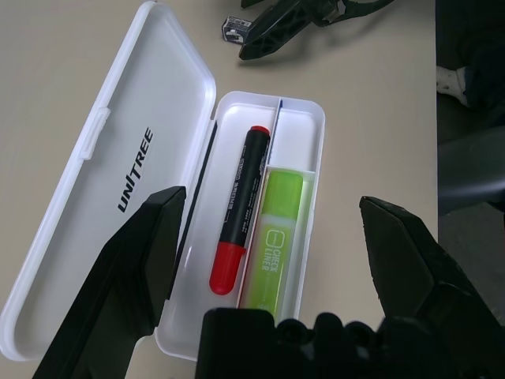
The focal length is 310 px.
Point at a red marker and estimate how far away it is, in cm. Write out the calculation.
Location: (230, 252)
Opposite edges: (220, 294), (262, 126)
Size in the image = √((262 − 220)² + (294 − 126)²) = 173 px
True size ≈ 12.2 cm
Distance from the camera = focal length × true size / size in the image = 310 × 12.2 / 173 = 21.9 cm
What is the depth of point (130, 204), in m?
0.180
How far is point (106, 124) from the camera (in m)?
0.159
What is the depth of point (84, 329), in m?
0.064
